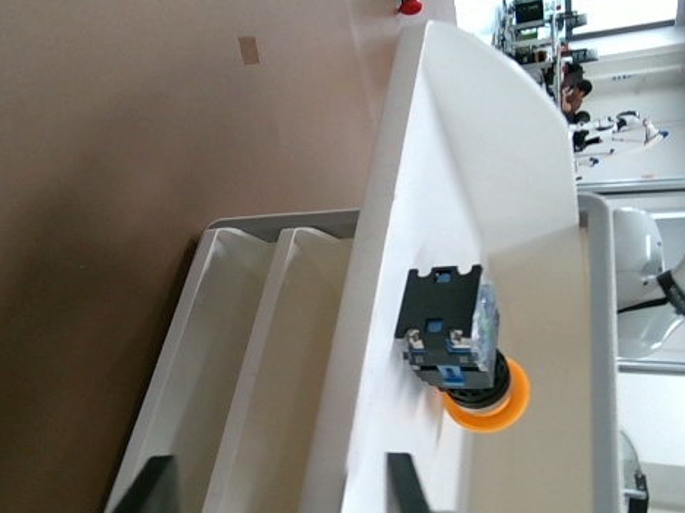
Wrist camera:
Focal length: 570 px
At what distance from the camera does the spot at pixel x=132, y=458 appear in m? Number only. 0.344
Please identify which of the spot at pixel x=414, y=364 and the spot at pixel x=554, y=293 is nearest the camera. spot at pixel x=414, y=364
Tell me the distance from the viewpoint to the spot at pixel x=107, y=412. (Unit: m) Number only. 0.344
i need the depth for the spot at pixel x=349, y=21
(Unit: m) Number only. 0.754
Given the spot at pixel x=546, y=276 and the spot at pixel x=494, y=84, return the one closer to the camera. spot at pixel x=494, y=84
Please estimate how far the spot at pixel x=554, y=293 lies from the spot at pixel x=414, y=364. (Unit: m) Number only. 0.147
